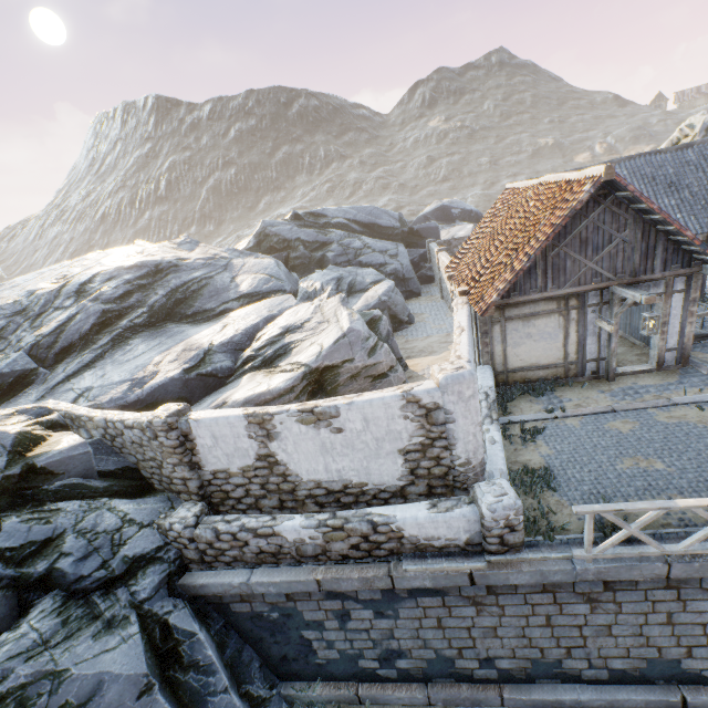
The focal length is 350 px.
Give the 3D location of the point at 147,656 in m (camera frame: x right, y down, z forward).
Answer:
(-3.61, 5.30, 6.20)

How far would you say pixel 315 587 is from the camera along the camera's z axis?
6902mm

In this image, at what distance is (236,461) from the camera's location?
7.59 meters

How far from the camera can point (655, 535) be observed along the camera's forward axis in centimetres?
614

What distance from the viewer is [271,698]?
24.7ft

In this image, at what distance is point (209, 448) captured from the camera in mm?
7520

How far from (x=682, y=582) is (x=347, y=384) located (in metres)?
8.17

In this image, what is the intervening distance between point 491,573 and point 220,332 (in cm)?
1185

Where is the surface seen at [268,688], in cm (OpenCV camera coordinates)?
(-185, 721, 763)

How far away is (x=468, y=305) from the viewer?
35.3 feet

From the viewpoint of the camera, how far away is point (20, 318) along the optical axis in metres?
14.9

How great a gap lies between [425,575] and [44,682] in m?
6.14

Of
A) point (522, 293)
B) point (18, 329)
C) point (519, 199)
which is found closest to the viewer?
point (522, 293)

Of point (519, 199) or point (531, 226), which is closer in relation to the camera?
point (531, 226)

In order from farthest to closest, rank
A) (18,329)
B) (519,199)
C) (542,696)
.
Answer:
(18,329), (519,199), (542,696)

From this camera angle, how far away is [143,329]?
15109mm

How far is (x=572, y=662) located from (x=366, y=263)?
22.0 m

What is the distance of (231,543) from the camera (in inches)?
284

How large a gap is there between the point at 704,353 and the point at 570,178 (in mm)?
7114

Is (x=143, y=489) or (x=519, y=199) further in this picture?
(x=519, y=199)

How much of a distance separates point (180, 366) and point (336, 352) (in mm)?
5199

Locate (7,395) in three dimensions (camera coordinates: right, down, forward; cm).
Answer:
(-1156, 138, 1180)

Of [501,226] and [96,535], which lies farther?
[501,226]
